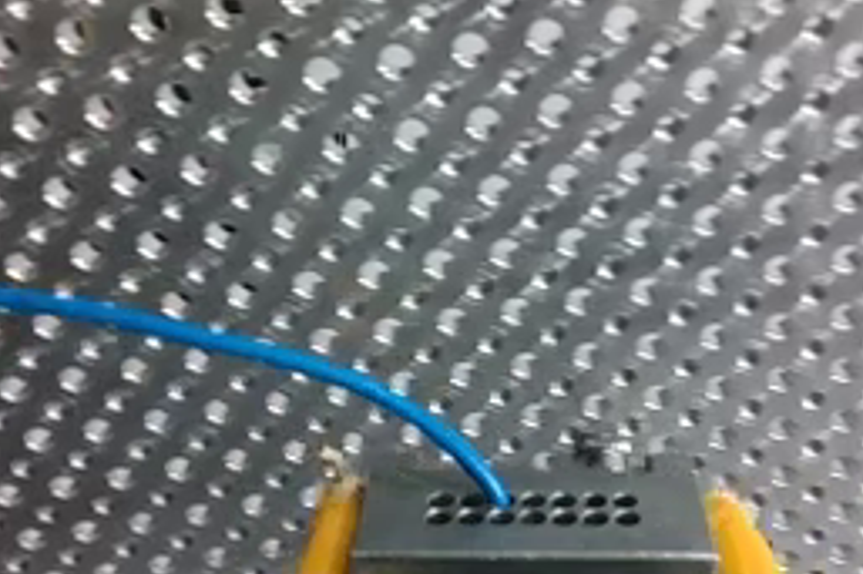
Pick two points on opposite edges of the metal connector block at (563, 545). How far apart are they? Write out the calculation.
True size ≈ 4.0 cm
Opposite edges: (357, 545), (710, 545)
Size in pixels = 710 - 357 = 353 px
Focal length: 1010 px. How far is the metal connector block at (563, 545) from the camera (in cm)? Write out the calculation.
Distance = focal length * true size / size in pixels = 1010 * 4.0 / 353 = 11.4 cm
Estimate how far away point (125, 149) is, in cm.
28.0
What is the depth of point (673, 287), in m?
0.307
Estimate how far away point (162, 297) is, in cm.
30.5
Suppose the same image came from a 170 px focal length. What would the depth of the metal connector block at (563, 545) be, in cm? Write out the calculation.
Distance = focal length * true size / size in pixels = 170 * 4.0 / 353 = 1.9 cm
